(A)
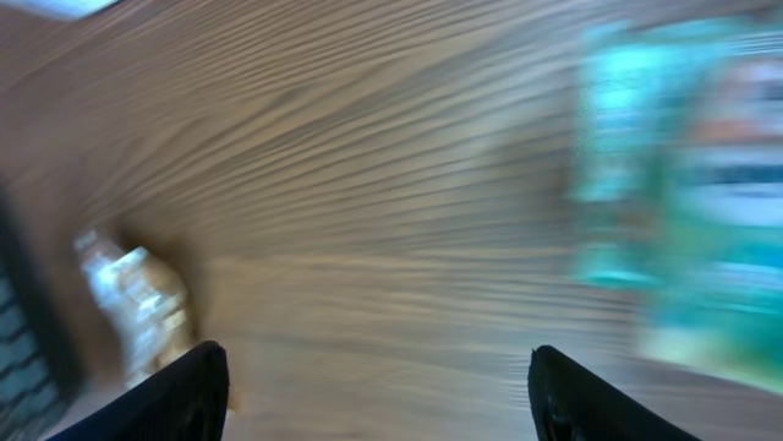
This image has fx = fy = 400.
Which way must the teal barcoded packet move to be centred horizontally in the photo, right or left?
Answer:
Left
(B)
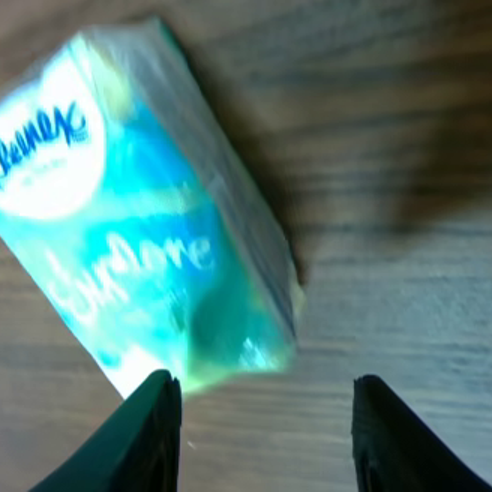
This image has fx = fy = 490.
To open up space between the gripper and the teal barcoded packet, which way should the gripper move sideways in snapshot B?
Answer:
Right
